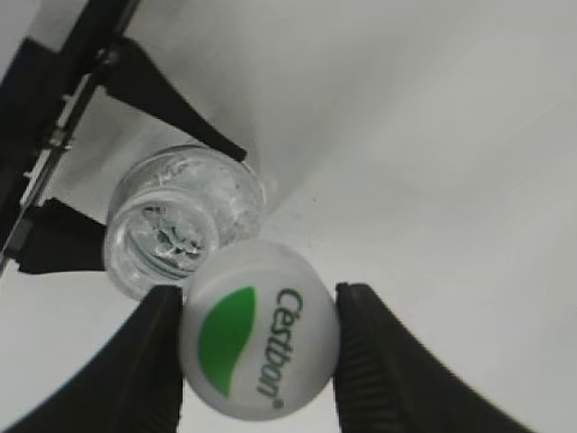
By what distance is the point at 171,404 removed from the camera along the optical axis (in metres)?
0.105

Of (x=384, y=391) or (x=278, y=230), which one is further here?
(x=278, y=230)

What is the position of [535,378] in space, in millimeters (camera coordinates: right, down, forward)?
(129, 85, 318)

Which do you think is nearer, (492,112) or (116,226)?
(116,226)

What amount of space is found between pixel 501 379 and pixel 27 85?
26.9 cm

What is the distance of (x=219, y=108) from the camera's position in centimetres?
31.4

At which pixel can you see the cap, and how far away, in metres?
(259,330), 0.109 metres

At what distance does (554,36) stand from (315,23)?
0.121 m

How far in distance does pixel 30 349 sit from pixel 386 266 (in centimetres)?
19.9

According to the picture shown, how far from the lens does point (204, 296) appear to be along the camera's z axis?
0.361ft

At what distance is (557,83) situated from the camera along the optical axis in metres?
0.307

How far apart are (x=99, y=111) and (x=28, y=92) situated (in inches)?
4.15

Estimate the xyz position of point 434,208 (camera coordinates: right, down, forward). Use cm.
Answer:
(7.6, -0.4, 31.2)

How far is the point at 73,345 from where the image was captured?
0.323 m

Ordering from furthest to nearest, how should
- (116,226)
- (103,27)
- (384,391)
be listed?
(103,27) > (116,226) > (384,391)

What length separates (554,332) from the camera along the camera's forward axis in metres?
0.317

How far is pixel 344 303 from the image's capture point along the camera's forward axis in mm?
109

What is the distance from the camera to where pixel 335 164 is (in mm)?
310
